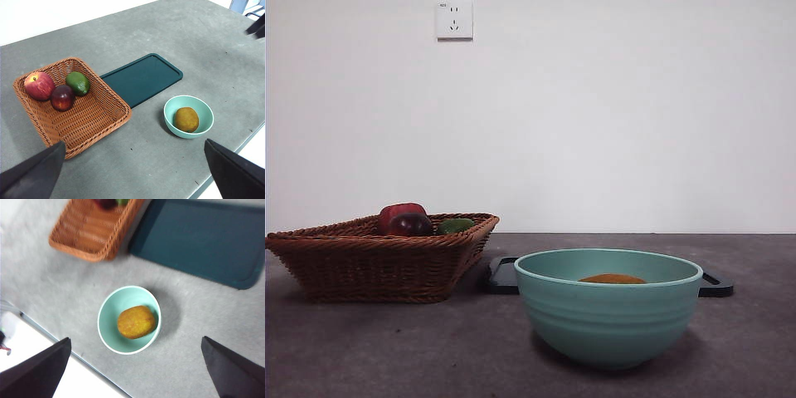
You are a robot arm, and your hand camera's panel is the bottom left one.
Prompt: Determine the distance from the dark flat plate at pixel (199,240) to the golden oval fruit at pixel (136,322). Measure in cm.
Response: 20 centimeters

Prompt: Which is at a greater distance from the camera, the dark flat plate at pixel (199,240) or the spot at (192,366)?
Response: the dark flat plate at pixel (199,240)

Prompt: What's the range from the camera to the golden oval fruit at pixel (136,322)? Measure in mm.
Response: 325 millimeters

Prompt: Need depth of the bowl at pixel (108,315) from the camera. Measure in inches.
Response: 14 inches

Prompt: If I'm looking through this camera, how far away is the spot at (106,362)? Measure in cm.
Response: 37 centimeters

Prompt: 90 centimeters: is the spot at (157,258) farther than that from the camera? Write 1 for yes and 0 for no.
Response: 0

